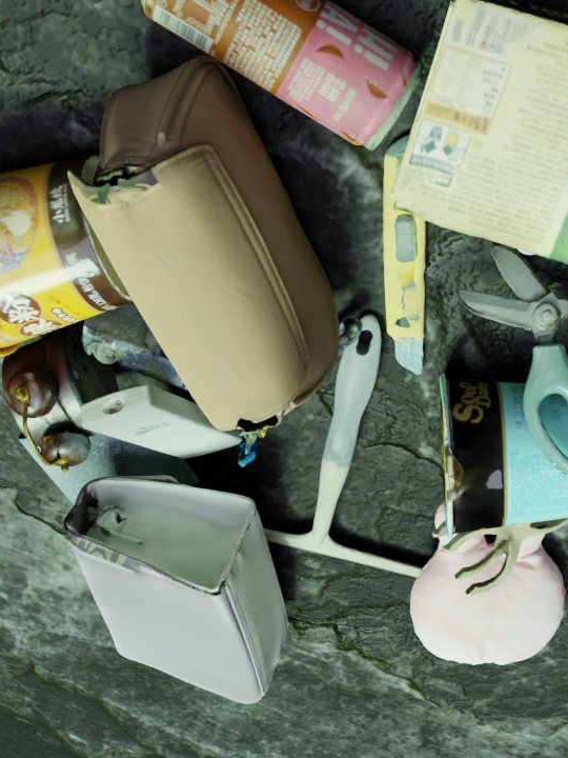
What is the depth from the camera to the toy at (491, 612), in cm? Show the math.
Edges: (410, 596), (565, 596)
True size across the line of sight: about 12.0 cm
Size in pixels = 565 - 410 = 155 px
Focal length: about 970 px
Depth = focal length * true size / size in pixels = 970 * 12.0 / 155 = 75.1 cm
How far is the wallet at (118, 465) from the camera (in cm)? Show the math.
Edges: (18, 438), (196, 483)
True size across the line of sight: about 14.7 cm
Size in pixels = sqrt((196 - 18)^2 + (483 - 438)^2) = 184 px
Depth = focal length * true size / size in pixels = 970 * 14.7 / 184 = 77.5 cm
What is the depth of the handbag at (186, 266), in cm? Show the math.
Edges: (124, 87), (282, 417)
True size across the line of sight: about 21.2 cm
Size in pixels = sqrt((282 - 124)^2 + (417 - 87)^2) = 366 px
Depth = focal length * true size / size in pixels = 970 * 21.2 / 366 = 56.2 cm
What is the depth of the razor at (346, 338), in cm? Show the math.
Edges: (356, 319), (237, 460)
True size across the line of sight: about 12.7 cm
Size in pixels = sqrt((356 - 237)^2 + (460 - 319)^2) = 185 px
Depth = focal length * true size / size in pixels = 970 * 12.7 / 185 = 66.6 cm
